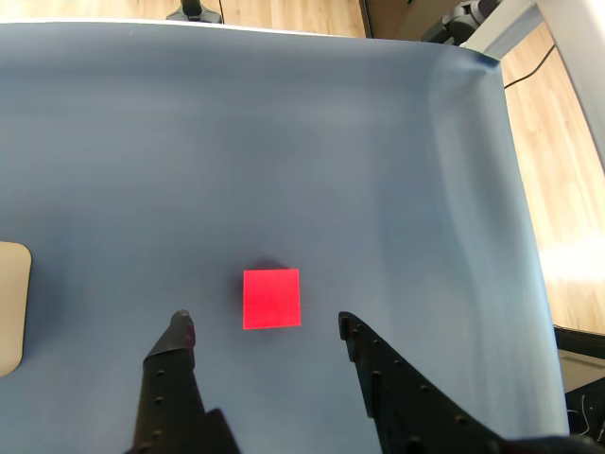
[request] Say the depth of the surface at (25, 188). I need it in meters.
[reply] approx. 0.185 m
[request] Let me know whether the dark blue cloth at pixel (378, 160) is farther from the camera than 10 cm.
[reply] yes
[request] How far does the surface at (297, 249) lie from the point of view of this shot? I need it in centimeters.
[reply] approx. 20.9 cm
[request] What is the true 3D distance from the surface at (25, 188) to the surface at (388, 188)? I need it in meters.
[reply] approx. 0.316 m
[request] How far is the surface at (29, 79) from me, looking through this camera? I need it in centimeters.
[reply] approx. 19.9 cm
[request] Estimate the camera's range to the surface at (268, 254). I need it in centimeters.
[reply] approx. 20.4 cm
